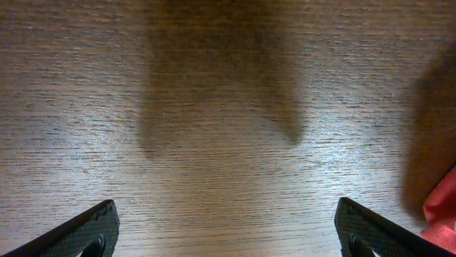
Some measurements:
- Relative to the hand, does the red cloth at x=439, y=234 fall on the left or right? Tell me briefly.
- Confirmed: right.
